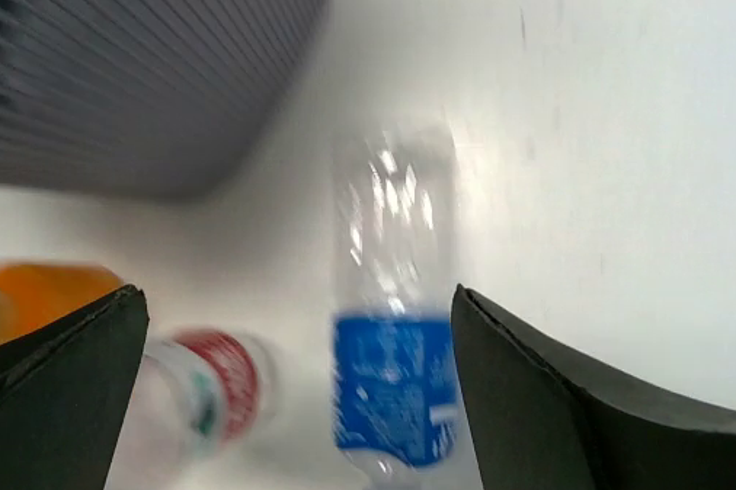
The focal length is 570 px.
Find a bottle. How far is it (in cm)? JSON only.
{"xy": [397, 404], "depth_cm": 26.4}
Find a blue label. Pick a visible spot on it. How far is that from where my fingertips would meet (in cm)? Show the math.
Where the fingertips would meet: pixel (297, 301), depth ≈ 14.9 cm
Blue label: pixel (394, 364), depth ≈ 26.5 cm
Ahead = object depth - fingertip depth = 26.5 - 14.9 = 11.6 cm
Right of the fingertips ≈ 4.0 cm
Down from the fingertips ≈ 4.2 cm
Straight-line distance = √(ahead² + right² + down²) = √(11.6² + 4.0² + 4.2²) = 13.0 cm
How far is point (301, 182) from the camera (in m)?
0.344
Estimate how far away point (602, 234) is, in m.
0.308
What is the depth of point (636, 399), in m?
0.078
